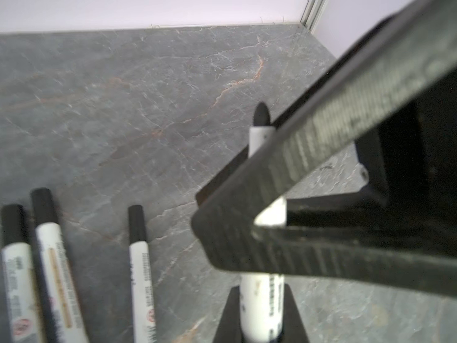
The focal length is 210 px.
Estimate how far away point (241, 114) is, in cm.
31.5
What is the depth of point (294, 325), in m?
0.062
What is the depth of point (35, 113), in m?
0.225
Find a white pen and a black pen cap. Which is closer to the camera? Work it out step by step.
White pen: pixel (260, 287), depth ≈ 5.8 cm
Black pen cap: pixel (136, 210), depth ≈ 19.6 cm
Compare the depths: 5.8 < 19.6
Closer: white pen
